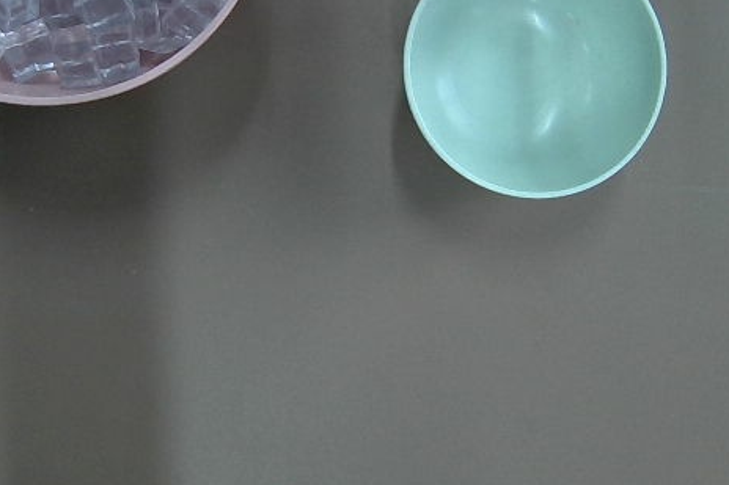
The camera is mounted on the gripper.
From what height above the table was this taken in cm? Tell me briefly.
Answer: The camera is 41 cm above the table.
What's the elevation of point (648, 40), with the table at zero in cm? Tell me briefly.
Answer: Point (648, 40) is 5 cm above the table.
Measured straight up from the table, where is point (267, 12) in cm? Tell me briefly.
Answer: Point (267, 12) is 0 cm above the table.
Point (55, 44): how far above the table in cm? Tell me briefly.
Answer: Point (55, 44) is 5 cm above the table.
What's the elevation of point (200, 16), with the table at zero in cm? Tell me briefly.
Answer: Point (200, 16) is 6 cm above the table.
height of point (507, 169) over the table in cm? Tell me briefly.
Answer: Relative to the table, the height of point (507, 169) is 3 cm.
